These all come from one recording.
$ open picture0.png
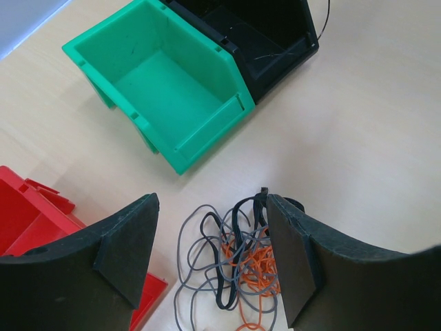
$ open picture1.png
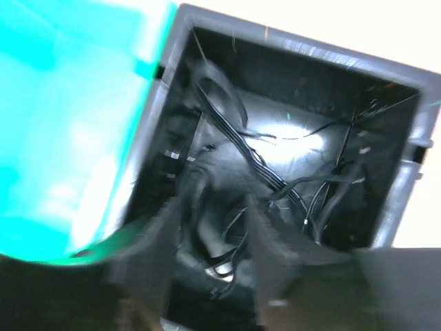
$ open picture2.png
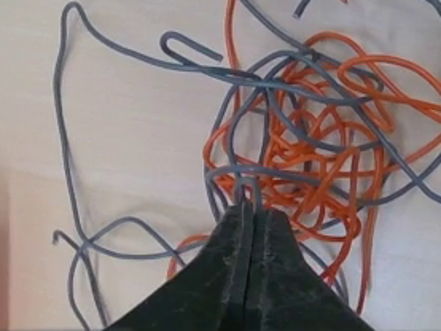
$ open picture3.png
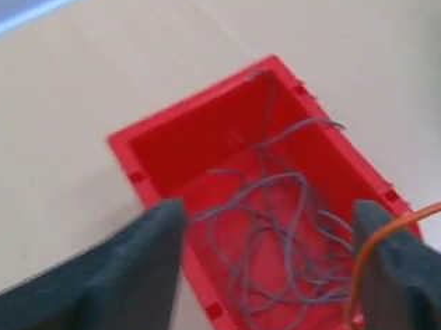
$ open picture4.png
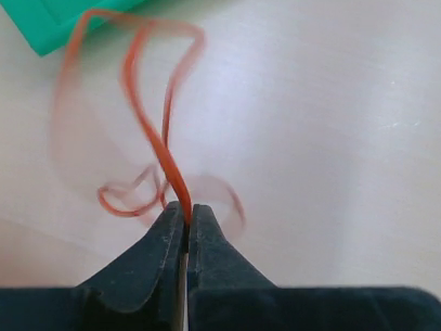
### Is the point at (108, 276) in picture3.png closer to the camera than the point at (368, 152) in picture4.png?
Yes.

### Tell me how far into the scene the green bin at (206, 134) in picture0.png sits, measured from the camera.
Around 29.1 centimetres.

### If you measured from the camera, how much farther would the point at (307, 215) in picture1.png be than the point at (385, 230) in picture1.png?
Around 6.8 centimetres.

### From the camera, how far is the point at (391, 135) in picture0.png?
Around 32.7 centimetres.

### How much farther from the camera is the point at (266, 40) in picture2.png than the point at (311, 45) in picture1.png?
9.3 centimetres.

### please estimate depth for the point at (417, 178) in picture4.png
Around 21.3 centimetres.

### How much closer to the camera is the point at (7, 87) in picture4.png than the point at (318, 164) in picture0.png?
10.0 centimetres.

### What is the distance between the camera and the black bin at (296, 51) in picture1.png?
Around 11.6 centimetres.

